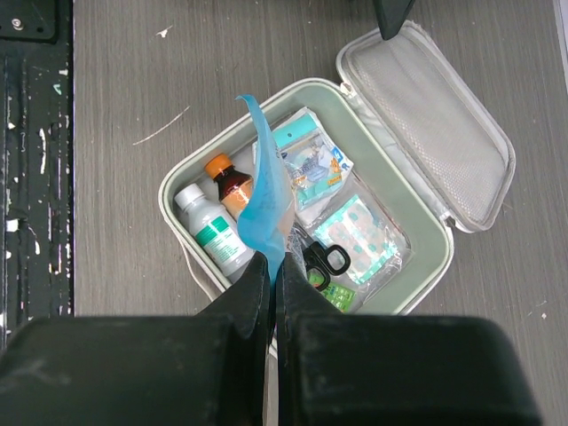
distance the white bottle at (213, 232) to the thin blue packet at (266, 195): 9 inches
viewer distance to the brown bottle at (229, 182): 15 inches
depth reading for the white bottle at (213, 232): 14 inches
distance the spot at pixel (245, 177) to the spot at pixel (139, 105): 6 inches
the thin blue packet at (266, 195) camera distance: 5 inches
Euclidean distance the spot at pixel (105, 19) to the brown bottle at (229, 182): 10 inches
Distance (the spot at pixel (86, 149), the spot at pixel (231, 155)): 6 inches
